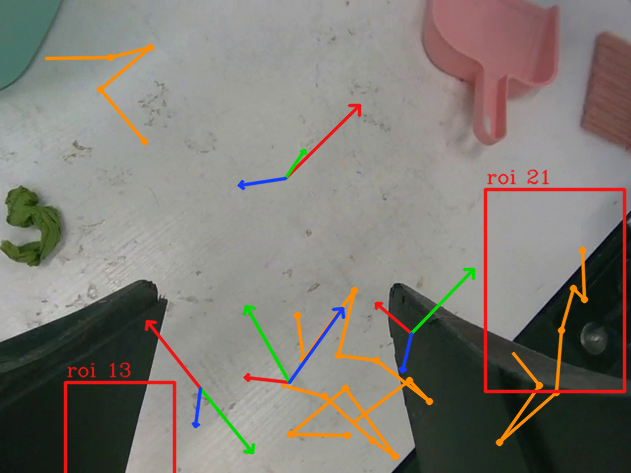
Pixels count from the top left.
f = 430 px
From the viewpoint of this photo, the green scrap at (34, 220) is 27.3 cm away.
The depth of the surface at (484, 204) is 41.1 cm.
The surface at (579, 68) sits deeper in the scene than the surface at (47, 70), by 16.5 cm.
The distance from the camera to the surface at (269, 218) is 34.5 cm.
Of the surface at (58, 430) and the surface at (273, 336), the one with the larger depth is the surface at (273, 336).
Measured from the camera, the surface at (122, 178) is 31.4 cm away.
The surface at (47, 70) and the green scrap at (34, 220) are 12.1 cm apart.
